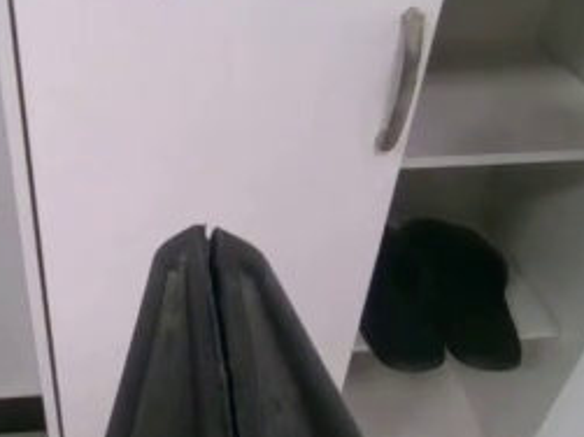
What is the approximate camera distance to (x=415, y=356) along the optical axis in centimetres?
73.8

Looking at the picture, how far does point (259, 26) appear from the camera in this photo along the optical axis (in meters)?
0.473

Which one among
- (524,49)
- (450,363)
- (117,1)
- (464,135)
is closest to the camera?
(117,1)

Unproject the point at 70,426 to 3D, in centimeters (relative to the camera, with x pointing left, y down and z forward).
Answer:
(19.6, 18.5, 63.9)

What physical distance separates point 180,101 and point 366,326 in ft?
1.182

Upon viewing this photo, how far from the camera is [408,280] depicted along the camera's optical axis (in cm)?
81.2

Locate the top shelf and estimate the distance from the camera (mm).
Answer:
[522, 115], 710 mm

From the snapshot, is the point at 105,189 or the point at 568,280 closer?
the point at 105,189

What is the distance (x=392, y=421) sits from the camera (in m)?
0.945

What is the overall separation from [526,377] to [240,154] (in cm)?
48.8

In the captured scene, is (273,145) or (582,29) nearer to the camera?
(273,145)

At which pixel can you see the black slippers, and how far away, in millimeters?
[443,301], 795 millimeters

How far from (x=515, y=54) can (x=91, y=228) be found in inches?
19.03

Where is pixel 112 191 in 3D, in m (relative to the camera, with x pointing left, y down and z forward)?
(0.123, -0.018, 0.510)

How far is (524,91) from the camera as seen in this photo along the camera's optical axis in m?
0.741

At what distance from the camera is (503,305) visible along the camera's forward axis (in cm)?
80.1

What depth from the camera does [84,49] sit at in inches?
17.71

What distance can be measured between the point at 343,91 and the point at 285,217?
100 mm

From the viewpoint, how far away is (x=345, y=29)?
0.490 m
